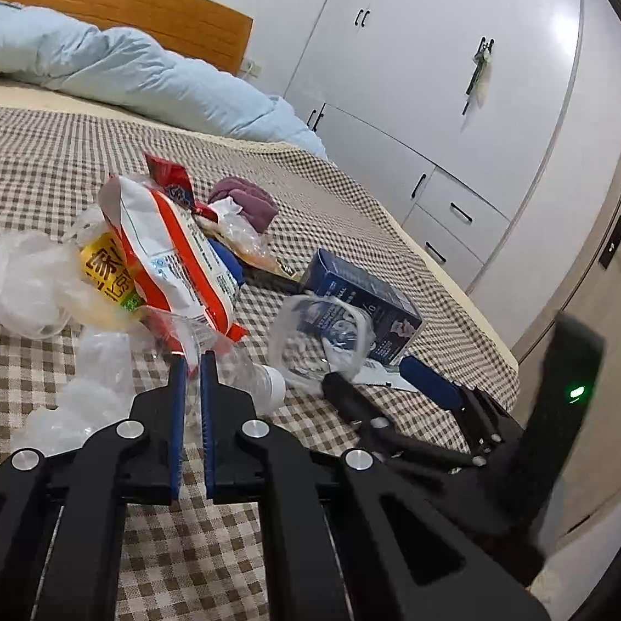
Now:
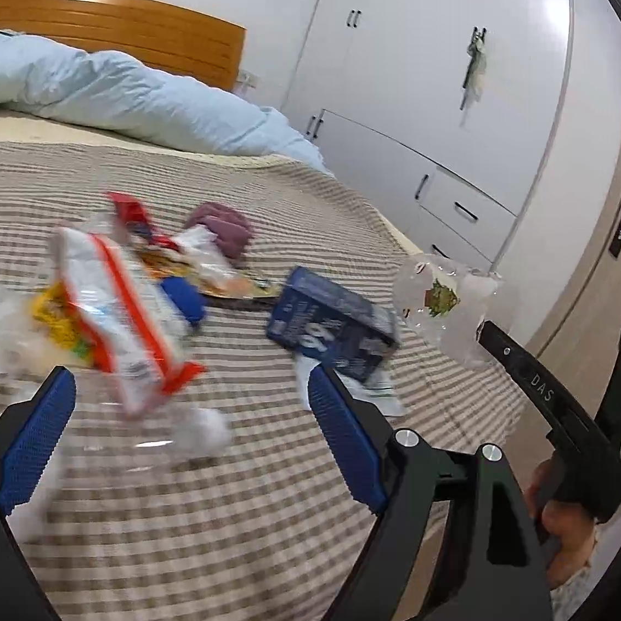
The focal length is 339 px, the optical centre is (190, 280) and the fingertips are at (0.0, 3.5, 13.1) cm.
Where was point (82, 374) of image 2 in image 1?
[134, 329]
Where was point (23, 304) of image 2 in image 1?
[66, 254]
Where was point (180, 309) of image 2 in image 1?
[228, 269]
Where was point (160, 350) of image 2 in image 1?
[216, 306]
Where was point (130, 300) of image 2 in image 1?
[186, 254]
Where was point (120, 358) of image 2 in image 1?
[179, 311]
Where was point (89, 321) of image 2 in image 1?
[148, 272]
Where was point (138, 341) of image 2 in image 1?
[195, 295]
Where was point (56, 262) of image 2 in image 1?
[106, 213]
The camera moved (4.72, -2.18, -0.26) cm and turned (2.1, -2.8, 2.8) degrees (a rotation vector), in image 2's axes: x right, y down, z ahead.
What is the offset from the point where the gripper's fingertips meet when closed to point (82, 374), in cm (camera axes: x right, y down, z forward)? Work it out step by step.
Same point in image 1: (134, 329)
Lens distortion: too large to triangulate
Estimated depth: about 20.9 cm
Right of the camera: about -7.1 cm
Down from the camera: about 6.2 cm
From the fingertips = (right, down, depth) - fingertips = (-7.1, 6.2, 20.9) - (0.0, 3.5, 13.1) = (-7.1, 2.7, 7.8) cm
Between the fingers? no
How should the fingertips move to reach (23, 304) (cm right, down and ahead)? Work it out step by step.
Same point in image 1: (66, 254)
Lens distortion: too large to triangulate
Estimated depth: about 20.9 cm
Right of the camera: about -11.3 cm
Down from the camera: about 1.6 cm
From the fingertips = (right, down, depth) - fingertips = (-11.3, 1.6, 20.9) - (0.0, 3.5, 13.1) = (-11.3, -1.9, 7.8) cm
Between the fingers? no
